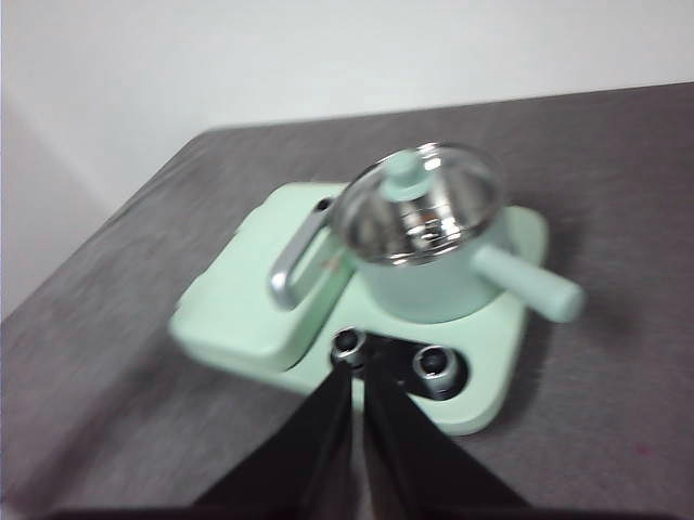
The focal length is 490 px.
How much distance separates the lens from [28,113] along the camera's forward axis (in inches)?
53.74

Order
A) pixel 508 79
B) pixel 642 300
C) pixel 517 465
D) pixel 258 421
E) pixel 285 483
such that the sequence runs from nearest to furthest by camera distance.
pixel 285 483 → pixel 517 465 → pixel 642 300 → pixel 258 421 → pixel 508 79

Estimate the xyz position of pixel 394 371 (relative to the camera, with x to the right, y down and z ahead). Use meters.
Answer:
(0.033, 0.097, 0.421)

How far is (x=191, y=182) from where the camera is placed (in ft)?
3.10

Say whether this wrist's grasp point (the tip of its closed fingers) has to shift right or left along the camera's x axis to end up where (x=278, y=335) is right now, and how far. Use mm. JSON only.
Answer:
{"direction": "left", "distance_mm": 74}

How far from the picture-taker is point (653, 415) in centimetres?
38.0

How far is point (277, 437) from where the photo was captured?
0.09 metres

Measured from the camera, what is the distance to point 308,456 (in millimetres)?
78

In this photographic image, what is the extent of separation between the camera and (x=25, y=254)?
1.39 meters

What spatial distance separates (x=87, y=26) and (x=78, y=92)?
229 millimetres

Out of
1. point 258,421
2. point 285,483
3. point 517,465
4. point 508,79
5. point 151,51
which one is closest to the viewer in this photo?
point 285,483

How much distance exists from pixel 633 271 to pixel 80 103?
1.29 m

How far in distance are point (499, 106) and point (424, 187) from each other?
42.9 cm

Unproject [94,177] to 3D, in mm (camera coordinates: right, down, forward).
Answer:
(-779, -243, 1468)

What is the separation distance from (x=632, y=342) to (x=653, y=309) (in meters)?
0.04

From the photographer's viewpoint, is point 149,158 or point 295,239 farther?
point 149,158

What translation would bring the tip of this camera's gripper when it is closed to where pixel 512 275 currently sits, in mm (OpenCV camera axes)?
(119, -16, 252)

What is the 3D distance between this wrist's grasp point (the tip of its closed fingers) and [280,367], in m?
0.35

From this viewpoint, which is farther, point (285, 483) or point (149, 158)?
point (149, 158)

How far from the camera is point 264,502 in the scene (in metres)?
0.07

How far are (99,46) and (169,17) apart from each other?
0.779 feet

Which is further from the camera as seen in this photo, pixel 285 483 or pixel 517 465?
pixel 517 465

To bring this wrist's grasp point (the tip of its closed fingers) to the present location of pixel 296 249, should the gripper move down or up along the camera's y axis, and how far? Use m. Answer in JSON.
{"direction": "up", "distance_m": 0.038}

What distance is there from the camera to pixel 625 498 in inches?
13.71

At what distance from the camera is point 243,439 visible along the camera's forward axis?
1.620ft

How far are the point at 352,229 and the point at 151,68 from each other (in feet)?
2.73

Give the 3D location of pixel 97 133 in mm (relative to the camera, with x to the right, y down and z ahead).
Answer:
(-685, -331, 1303)
